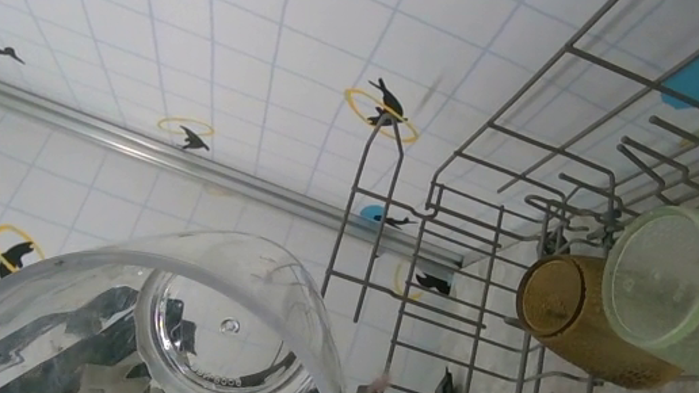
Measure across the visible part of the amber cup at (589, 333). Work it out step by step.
Actual size ~ 8.9 cm
Edges: (538, 260), (628, 388)
Apparent size = sqrt((628 - 538)**2 + (388 - 260)**2) = 156 px
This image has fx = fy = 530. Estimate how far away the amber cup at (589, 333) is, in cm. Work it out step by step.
Depth = focal length * actual size / apparent size = 530 * 8.9 / 156 = 30.2 cm
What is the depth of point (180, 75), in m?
0.665
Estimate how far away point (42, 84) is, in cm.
81.6
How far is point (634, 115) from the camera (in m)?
0.472
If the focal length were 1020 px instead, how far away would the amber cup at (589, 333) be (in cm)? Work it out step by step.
Depth = focal length * actual size / apparent size = 1020 * 8.9 / 156 = 58.2 cm
